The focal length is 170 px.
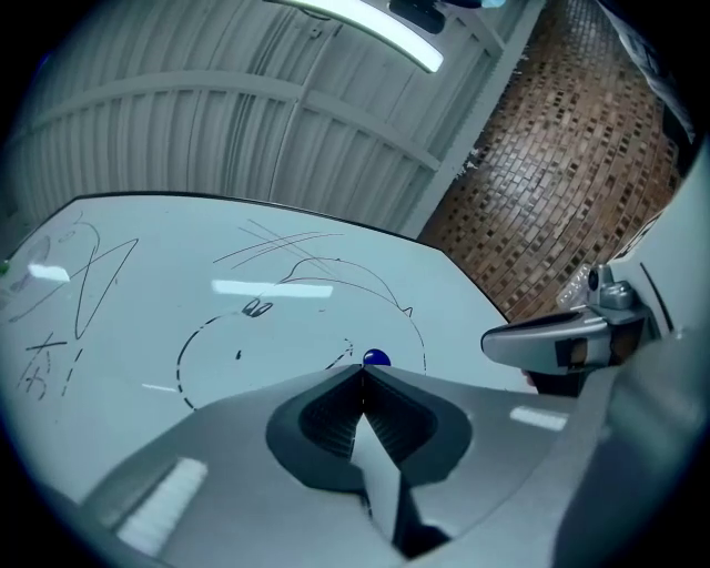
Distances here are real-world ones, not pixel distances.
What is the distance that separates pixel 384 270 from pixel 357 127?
1449mm

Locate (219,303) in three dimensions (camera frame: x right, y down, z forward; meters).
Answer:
(-0.132, 0.020, 0.132)

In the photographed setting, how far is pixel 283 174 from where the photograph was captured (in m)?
1.19

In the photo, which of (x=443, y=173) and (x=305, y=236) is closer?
(x=305, y=236)

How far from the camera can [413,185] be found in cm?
161.0

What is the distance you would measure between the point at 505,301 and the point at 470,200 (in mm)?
796

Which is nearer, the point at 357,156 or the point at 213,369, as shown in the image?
the point at 213,369

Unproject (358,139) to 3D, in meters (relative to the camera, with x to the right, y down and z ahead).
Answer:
(0.007, -1.209, 1.163)

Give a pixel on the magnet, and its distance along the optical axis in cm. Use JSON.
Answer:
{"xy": [375, 358], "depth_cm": 15.0}

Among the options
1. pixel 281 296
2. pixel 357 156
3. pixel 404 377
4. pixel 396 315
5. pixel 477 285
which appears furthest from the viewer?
pixel 357 156

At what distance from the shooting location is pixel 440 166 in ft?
4.30

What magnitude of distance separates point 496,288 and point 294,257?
123.9 centimetres

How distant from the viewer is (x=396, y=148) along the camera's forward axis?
1260 millimetres

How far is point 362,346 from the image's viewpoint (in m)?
0.16

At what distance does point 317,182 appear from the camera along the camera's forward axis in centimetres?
133.4

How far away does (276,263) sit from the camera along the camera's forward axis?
204 millimetres

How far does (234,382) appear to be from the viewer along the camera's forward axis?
94 millimetres

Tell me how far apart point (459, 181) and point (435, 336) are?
1.51 metres
